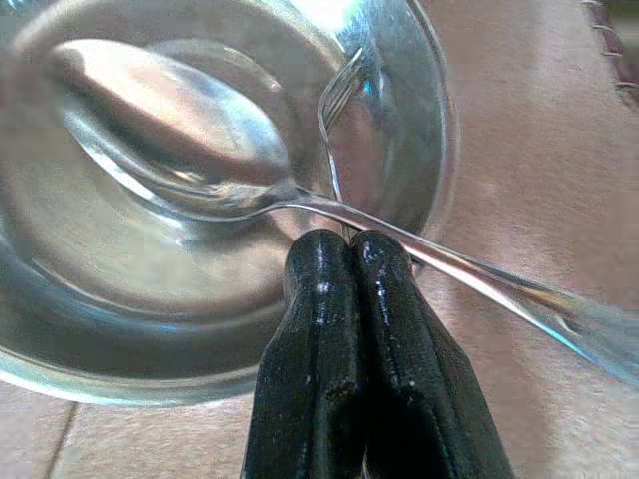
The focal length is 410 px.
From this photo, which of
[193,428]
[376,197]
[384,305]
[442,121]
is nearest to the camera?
[384,305]

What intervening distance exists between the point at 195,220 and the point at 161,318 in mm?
33

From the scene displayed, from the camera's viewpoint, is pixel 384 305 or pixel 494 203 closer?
pixel 384 305

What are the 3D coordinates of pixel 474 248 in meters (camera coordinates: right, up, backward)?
(0.053, -0.004, -0.142)

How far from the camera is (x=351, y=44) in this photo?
165mm

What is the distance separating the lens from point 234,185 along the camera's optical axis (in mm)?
134

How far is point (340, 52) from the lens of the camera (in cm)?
16.5

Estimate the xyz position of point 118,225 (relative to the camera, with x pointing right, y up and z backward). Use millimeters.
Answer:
(-68, 4, -132)

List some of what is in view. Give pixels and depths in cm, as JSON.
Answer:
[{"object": "metal fork", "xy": [338, 95], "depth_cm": 15.8}]

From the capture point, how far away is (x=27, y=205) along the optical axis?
129 mm

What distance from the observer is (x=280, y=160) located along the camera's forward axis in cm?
14.0

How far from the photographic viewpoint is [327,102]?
6.14 inches

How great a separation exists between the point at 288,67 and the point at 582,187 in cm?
12.4

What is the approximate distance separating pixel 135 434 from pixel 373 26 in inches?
6.56

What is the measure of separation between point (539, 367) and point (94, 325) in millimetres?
136

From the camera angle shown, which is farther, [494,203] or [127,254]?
[494,203]

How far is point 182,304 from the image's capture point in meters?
0.124

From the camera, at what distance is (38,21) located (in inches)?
5.49
